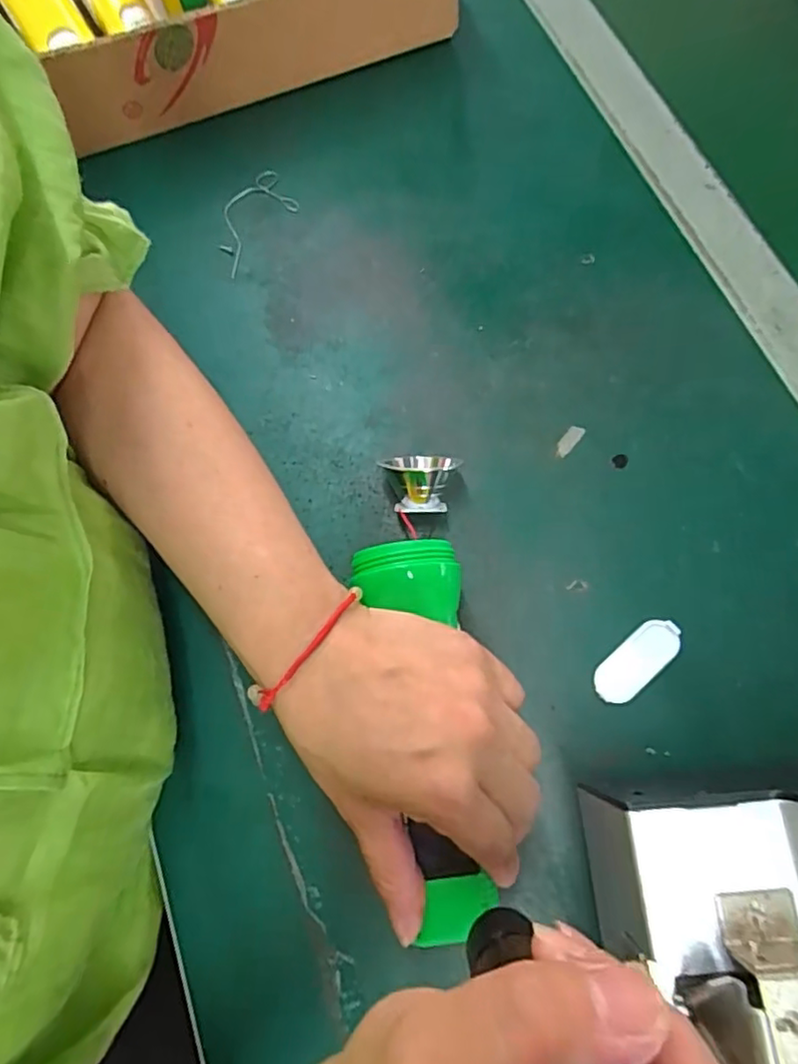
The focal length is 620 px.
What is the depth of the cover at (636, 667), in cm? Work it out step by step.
Endpoints: (599, 698), (675, 623)
True span: about 5.3 cm
Apparent span = sqrt((675 - 599)^2 + (698 - 623)^2) = 107 px
Depth = focal length * true span / apparent span = 620 * 5.3 / 107 = 30.7 cm
